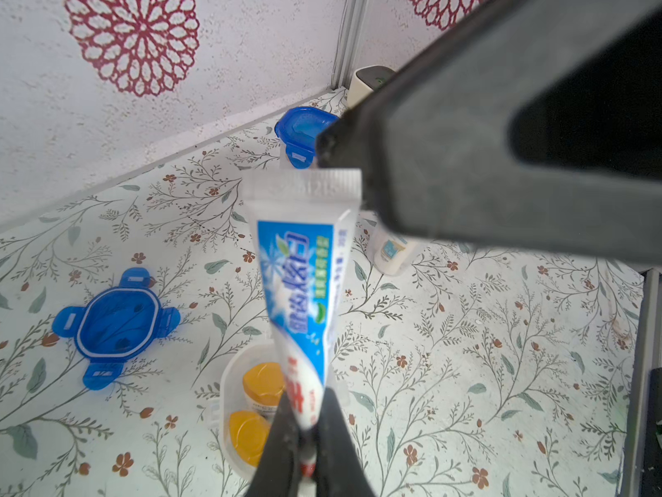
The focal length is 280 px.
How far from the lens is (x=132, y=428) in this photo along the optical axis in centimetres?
25.9

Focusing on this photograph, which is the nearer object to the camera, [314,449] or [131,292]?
[314,449]

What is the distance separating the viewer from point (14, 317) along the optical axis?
0.29 meters

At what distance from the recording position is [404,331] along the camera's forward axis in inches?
14.59

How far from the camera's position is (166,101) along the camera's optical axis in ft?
1.42

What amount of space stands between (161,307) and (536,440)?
458 mm

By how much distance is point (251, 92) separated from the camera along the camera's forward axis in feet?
1.81

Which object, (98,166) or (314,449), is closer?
(314,449)

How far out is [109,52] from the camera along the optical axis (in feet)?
1.13

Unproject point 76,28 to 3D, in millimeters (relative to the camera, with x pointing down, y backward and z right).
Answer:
(-243, -307, -299)

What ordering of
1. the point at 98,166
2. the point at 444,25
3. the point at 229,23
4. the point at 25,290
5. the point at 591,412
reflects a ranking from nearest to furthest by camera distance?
the point at 25,290 → the point at 591,412 → the point at 98,166 → the point at 229,23 → the point at 444,25

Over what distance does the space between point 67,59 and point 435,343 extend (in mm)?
563

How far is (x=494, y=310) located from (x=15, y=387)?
572mm

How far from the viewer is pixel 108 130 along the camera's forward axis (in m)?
0.39

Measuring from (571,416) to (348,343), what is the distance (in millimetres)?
282

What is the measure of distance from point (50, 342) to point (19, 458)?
3.90 inches

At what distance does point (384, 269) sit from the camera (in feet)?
1.33

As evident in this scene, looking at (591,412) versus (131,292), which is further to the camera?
(591,412)

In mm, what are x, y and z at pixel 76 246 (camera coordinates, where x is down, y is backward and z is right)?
(-3, -346, -334)

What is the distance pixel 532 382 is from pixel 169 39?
66.1cm

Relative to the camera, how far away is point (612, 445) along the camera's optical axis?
0.35 m

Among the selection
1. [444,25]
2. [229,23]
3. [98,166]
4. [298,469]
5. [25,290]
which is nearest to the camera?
[298,469]

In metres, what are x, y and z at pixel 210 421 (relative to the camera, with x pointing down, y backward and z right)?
(0.163, -0.275, -0.122)
